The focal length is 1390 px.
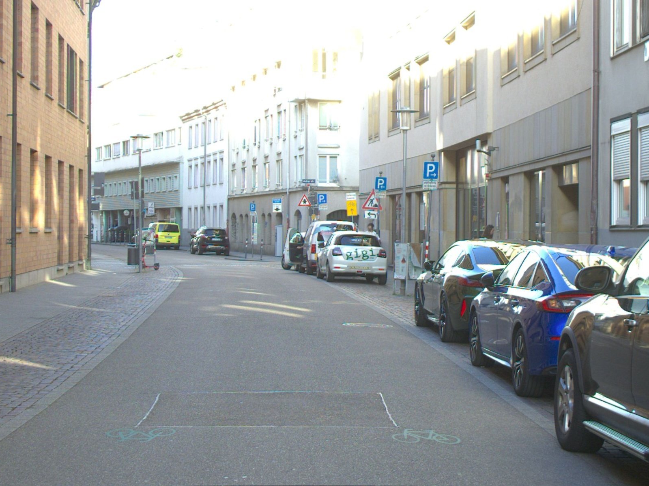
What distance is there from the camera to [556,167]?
1111 inches

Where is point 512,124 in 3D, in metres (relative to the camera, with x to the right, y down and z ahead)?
(4.48, -2.82, 33.34)

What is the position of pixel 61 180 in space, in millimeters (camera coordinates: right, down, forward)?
(-7546, -1782, 39713)

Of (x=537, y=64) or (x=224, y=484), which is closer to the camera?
(x=224, y=484)

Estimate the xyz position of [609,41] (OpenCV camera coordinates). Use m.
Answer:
(4.63, -3.27, 22.68)

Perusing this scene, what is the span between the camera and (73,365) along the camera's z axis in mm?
15428

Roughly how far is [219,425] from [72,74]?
33.2 metres

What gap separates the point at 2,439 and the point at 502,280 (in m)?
6.38

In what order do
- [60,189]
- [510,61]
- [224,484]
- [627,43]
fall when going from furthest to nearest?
[60,189], [510,61], [627,43], [224,484]

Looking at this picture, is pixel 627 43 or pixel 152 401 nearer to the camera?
pixel 152 401

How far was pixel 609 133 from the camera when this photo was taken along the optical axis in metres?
22.7

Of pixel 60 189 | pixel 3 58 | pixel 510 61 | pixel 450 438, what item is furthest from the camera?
pixel 60 189

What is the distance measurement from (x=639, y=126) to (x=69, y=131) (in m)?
23.2

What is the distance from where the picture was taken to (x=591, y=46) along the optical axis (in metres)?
24.6

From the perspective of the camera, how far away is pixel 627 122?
2183 cm

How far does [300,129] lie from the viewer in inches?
2872

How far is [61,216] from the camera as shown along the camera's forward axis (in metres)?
39.7

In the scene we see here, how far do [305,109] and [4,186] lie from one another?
1676 inches

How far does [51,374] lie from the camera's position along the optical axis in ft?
47.5

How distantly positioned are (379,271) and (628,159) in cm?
1830

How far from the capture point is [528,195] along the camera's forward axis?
101 ft

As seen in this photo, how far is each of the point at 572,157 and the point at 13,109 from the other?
12302mm

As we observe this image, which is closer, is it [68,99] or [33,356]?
[33,356]
